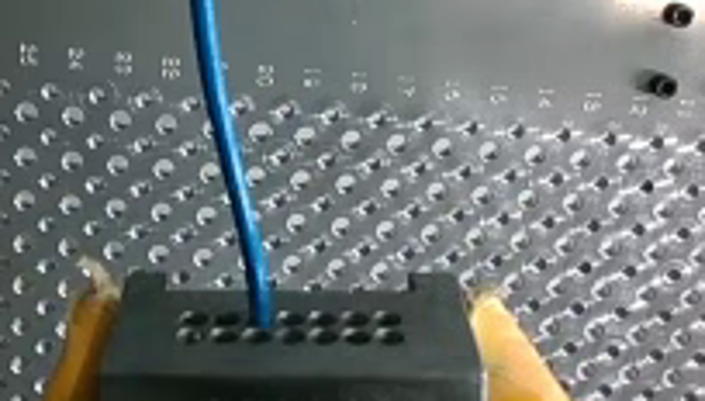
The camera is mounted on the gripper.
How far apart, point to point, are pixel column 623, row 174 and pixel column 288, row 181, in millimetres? The real-world distance between pixel column 623, row 174 and pixel column 288, row 181 is approximately 146 mm.
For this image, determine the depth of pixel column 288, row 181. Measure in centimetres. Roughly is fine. The camera sees pixel column 288, row 181 at a depth of 45 cm.
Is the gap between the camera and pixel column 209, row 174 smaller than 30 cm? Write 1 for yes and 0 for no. 0
